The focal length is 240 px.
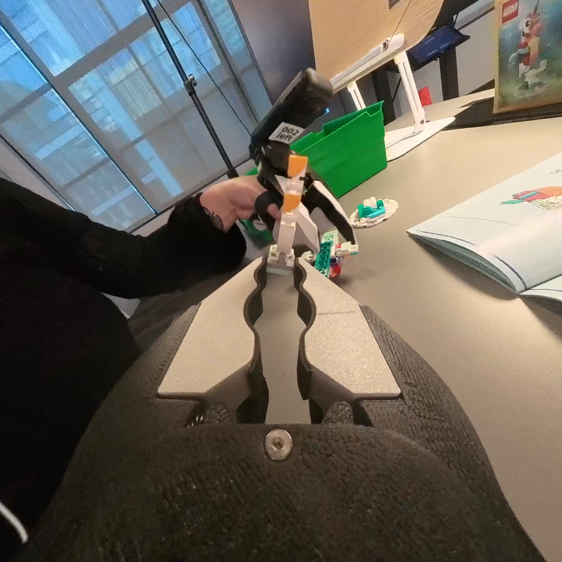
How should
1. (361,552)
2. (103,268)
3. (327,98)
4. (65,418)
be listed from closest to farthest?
(361,552) < (65,418) < (327,98) < (103,268)

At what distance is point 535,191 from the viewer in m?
0.198

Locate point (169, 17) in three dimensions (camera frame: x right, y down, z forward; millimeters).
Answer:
(-1002, -2357, 2111)

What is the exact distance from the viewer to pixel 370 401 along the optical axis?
0.062 meters

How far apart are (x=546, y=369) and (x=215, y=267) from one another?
14.94 inches

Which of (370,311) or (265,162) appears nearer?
(370,311)

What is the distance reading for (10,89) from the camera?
6.972ft

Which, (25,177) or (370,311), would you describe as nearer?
(370,311)

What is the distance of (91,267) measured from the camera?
350mm

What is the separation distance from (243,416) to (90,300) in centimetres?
26.4

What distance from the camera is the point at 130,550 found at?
3.8 cm

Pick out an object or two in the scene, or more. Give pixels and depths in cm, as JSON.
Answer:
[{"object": "green bin", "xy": [343, 161], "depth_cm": 39.7}, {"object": "white stand", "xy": [407, 76], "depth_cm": 42.8}, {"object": "lego box", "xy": [529, 54], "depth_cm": 31.4}, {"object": "small assembly", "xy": [325, 255], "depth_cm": 25.2}]

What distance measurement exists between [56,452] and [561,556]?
310mm

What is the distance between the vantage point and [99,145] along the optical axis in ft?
7.969

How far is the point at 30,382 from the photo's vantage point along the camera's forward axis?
0.203 metres

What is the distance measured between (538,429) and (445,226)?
17.1cm

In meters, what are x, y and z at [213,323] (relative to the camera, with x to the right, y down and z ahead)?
(-0.025, 0.016, 0.087)

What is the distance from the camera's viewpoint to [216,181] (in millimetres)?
2752
